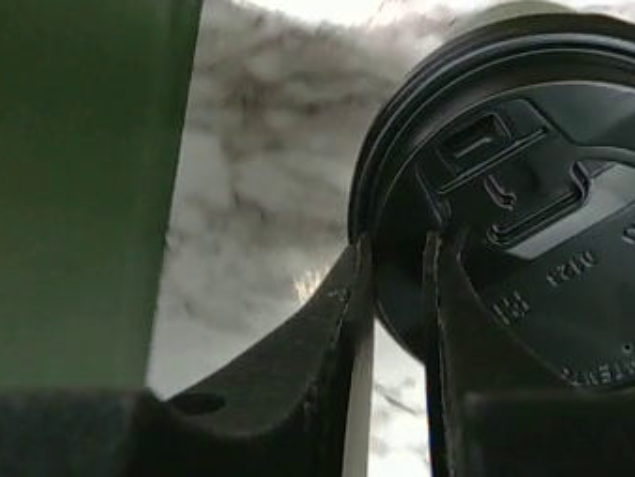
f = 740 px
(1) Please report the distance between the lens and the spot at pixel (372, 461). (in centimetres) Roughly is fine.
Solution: around 11 centimetres
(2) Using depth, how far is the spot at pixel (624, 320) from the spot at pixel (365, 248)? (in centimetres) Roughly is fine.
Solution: around 6 centimetres
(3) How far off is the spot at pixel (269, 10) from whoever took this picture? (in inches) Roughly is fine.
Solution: around 10 inches
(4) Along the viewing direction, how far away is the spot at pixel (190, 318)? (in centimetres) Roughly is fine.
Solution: around 30 centimetres
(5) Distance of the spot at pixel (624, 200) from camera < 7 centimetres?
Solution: no
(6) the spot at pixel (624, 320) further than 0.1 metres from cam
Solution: yes
